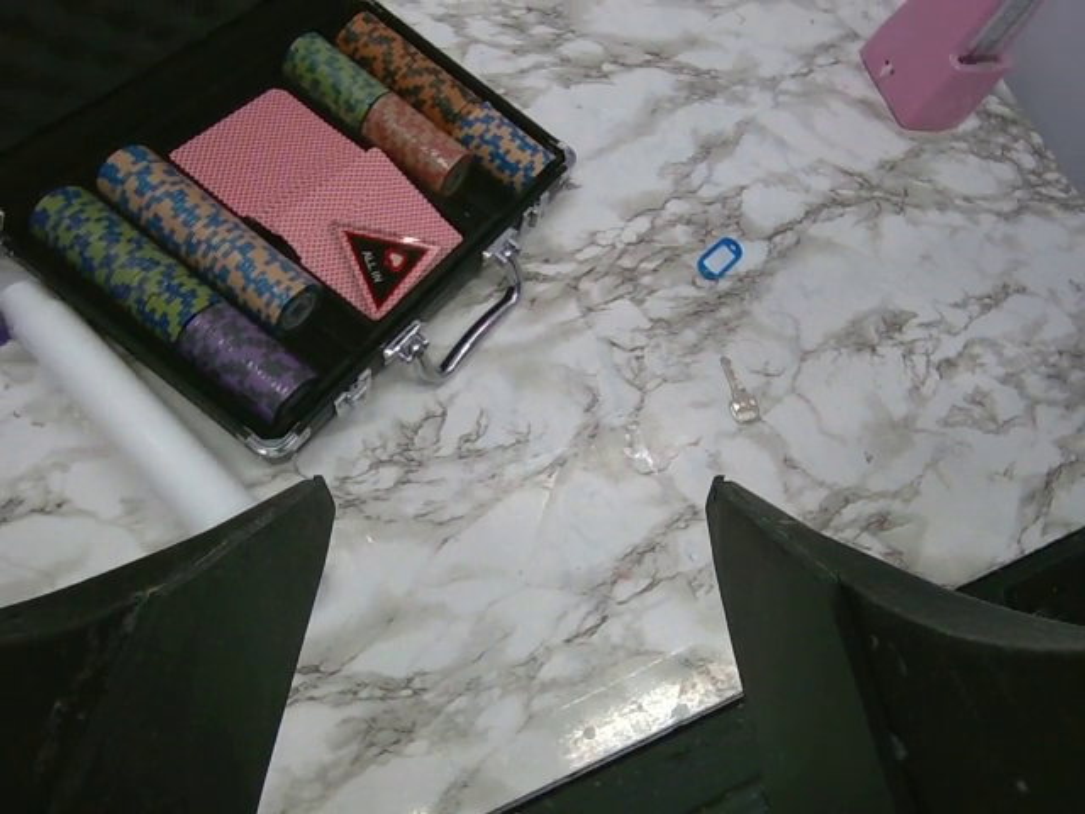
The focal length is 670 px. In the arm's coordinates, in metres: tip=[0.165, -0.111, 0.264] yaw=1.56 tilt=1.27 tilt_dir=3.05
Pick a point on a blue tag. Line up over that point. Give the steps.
Blue tag: pixel (721, 258)
Spot straight below the gripper: (425, 611)
Error right in the picture ≈ 0.215 m
Error up in the picture ≈ 0.273 m
Picture right, in the arm's axes = (cos(yaw), sin(yaw)) = (cos(1.56), sin(1.56)) = (0.011, 1.000)
Picture up, in the arm's axes = (-sin(yaw), cos(yaw)) = (-1.000, 0.011)
Move = error right × picture right + error up × picture up = 0.215 × (0.011, 1.000) + 0.273 × (-1.000, 0.011) = (-0.271, 0.218) m
Target = tip + move = (0.165, -0.111) + (-0.271, 0.218) = (-0.106, 0.107) m
Distance to move = √((-0.271)² + 0.218²) = 0.348 m
Lined up to begin with (within 0.02 m)? 0.348 ≥ 0.02, so no
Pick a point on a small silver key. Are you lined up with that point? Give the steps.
Small silver key: pixel (743, 406)
Spot straight below the gripper: (425, 611)
Error right in the picture ≈ 0.220 m
Error up in the picture ≈ 0.147 m
Picture right, in the arm's axes = (cos(yaw), sin(yaw)) = (cos(1.56), sin(1.56)) = (0.011, 1.000)
Picture up, in the arm's axes = (-sin(yaw), cos(yaw)) = (-1.000, 0.011)
Move = error right × picture right + error up × picture up = 0.220 × (0.011, 1.000) + 0.147 × (-1.000, 0.011) = (-0.145, 0.222) m
Target = tip + move = (0.165, -0.111) + (-0.145, 0.222) = (0.020, 0.111) m
Distance to move = √((-0.145)² + 0.222²) = 0.265 m
Lined up (within 0.02 m)? 0.265 ≥ 0.02, so no
